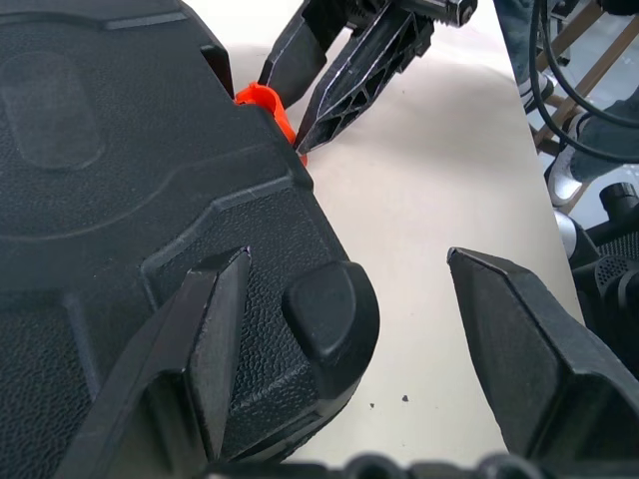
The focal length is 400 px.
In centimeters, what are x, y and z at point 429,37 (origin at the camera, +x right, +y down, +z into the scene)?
(5.0, -9.3, 17.8)

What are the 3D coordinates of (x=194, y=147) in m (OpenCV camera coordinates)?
(-0.039, -0.030, 0.123)

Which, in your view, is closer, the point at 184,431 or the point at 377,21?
the point at 184,431

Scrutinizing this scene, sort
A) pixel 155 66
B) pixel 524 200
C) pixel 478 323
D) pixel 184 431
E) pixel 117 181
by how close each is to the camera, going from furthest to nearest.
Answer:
pixel 524 200 → pixel 155 66 → pixel 117 181 → pixel 478 323 → pixel 184 431

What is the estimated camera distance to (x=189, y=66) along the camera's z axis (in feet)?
0.47

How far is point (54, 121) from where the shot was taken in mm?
119

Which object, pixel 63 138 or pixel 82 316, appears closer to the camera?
pixel 82 316

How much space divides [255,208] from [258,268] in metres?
0.02

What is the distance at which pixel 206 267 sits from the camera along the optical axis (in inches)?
3.41

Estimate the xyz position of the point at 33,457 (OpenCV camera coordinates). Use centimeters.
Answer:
(-5.5, 4.1, 7.5)

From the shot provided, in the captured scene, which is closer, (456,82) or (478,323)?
(478,323)

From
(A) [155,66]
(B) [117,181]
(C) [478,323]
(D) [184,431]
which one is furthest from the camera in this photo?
(A) [155,66]

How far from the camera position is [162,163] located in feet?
0.39

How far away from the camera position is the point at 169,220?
108 mm

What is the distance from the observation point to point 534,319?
0.223 ft

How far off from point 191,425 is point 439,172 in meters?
0.20

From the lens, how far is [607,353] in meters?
0.06

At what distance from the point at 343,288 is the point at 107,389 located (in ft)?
0.19

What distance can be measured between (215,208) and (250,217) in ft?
0.03

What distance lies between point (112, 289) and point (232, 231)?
34mm

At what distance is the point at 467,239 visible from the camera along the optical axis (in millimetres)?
206

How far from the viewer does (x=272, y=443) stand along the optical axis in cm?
9.8
